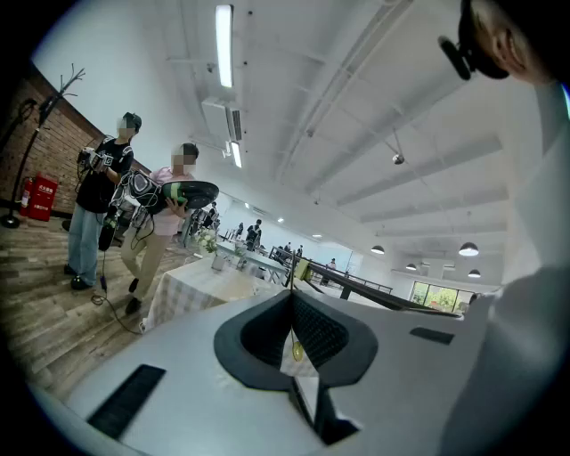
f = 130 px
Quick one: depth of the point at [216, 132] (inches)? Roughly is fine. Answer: 66 inches
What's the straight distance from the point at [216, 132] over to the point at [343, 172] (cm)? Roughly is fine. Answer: 240 centimeters
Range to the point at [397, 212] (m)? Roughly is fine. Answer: 2.86 meters
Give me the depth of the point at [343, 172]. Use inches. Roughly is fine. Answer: 98 inches
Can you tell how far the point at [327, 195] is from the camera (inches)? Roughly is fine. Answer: 145 inches
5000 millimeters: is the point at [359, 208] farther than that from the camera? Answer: No
